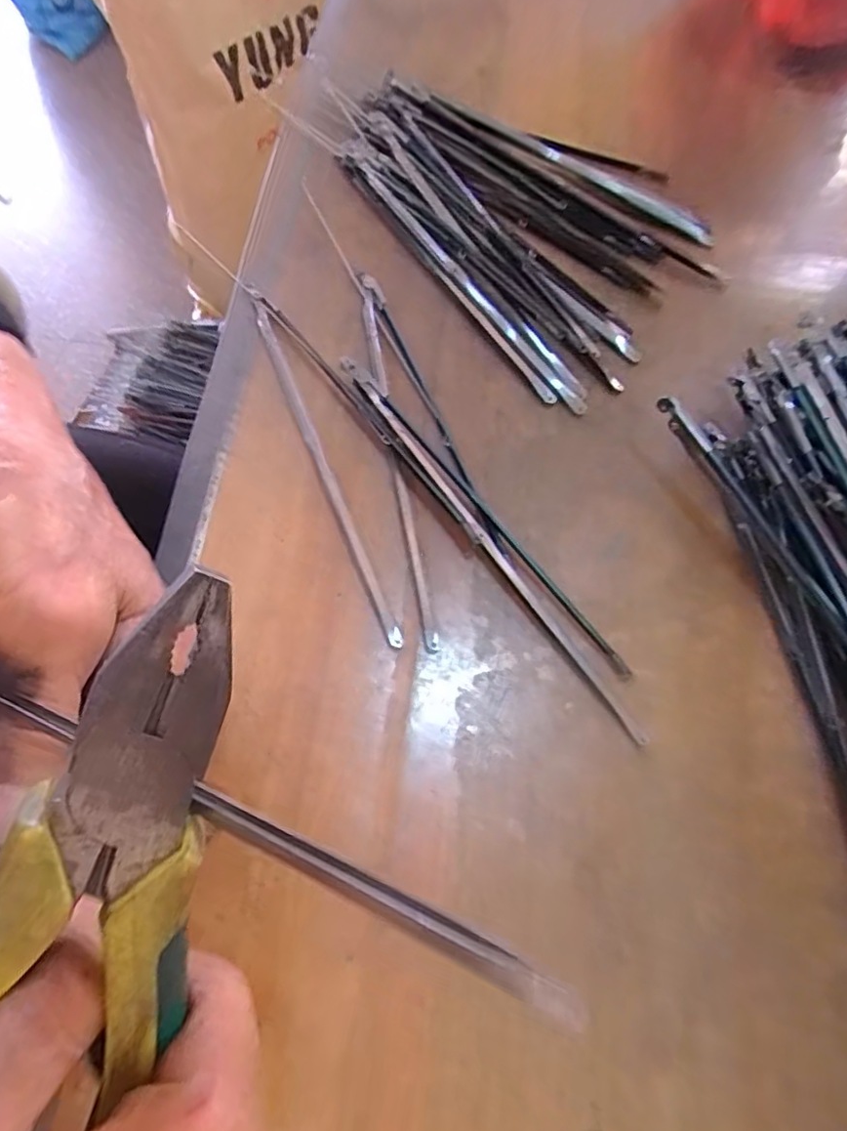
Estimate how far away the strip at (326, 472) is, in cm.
25.8
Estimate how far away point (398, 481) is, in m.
0.252
